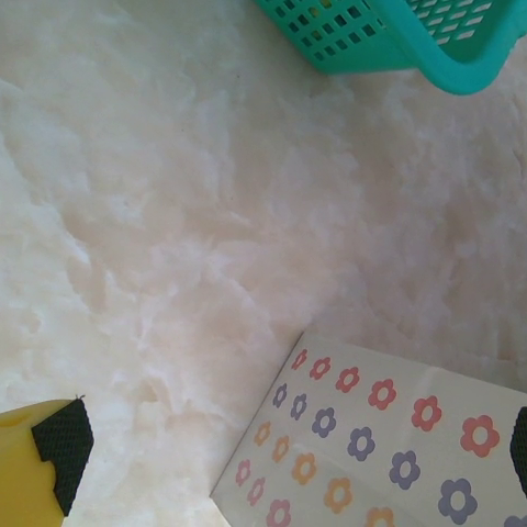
**Could you work out the full three-part move from my fingertips to the teal basket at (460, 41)?
(A) right: 8cm, then down: 8cm, then forward: 17cm
(B) left: 8cm, then up: 8cm, then forward: 17cm
(C) left: 8cm, then down: 8cm, then forward: 17cm
(D) right: 8cm, then up: 8cm, then forward: 17cm**
D

